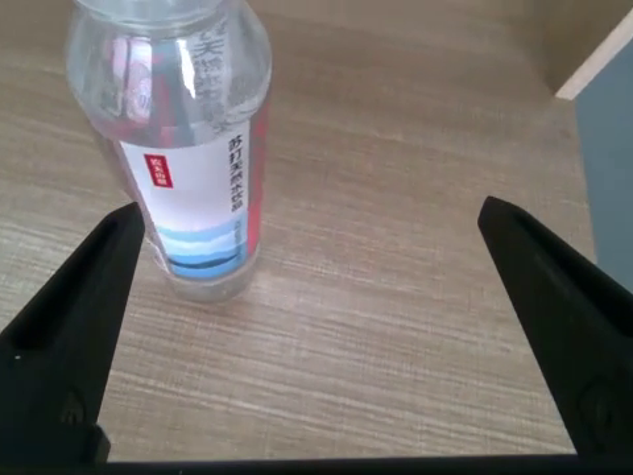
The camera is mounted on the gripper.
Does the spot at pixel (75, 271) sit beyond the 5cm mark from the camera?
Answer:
Yes.
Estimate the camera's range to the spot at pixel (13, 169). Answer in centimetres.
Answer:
24.9cm.
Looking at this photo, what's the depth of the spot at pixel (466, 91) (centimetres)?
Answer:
32.1cm.
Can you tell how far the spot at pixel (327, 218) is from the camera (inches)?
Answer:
10.4in.
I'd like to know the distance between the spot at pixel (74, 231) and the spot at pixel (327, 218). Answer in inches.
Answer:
6.0in.
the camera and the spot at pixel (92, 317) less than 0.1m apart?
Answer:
Yes.
